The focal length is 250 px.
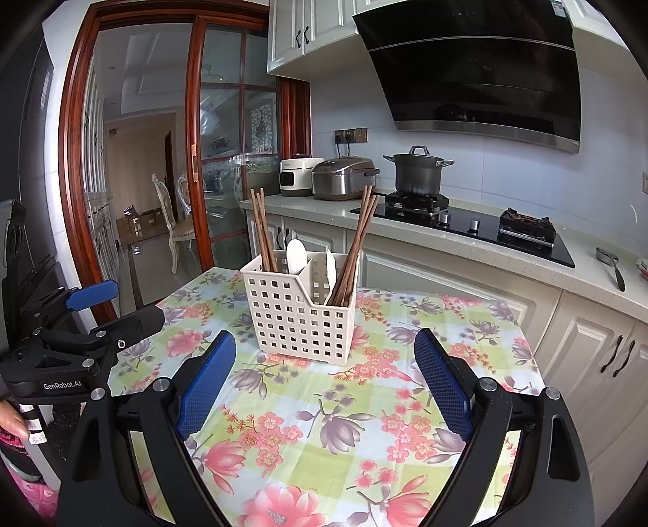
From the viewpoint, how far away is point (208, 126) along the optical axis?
1.217 meters

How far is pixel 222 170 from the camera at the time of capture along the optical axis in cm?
139.2

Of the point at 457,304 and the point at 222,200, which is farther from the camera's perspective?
the point at 222,200

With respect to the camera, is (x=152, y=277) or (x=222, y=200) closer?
(x=222, y=200)

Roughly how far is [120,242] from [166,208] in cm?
274.7

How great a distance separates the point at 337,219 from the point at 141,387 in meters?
0.781

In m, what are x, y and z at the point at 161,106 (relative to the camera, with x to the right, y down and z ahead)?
(-3.113, -3.051, 3.221)

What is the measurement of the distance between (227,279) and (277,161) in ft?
4.325

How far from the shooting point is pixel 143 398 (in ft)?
0.195

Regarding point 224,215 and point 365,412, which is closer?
point 365,412

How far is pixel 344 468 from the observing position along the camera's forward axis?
20.4 cm

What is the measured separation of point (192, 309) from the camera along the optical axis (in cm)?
49.7

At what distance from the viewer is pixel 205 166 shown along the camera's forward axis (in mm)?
1298

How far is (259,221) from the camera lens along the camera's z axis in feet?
1.228

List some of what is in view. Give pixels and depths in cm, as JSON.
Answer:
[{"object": "floral tablecloth", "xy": [324, 426], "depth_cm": 25.8}, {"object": "cream perforated utensil caddy", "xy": [297, 313], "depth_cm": 32.9}]

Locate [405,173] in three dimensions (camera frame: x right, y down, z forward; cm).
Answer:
(30.5, -36.1, 87.9)

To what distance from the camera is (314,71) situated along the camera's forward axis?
1223 millimetres

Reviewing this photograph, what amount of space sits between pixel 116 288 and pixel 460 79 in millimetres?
1182
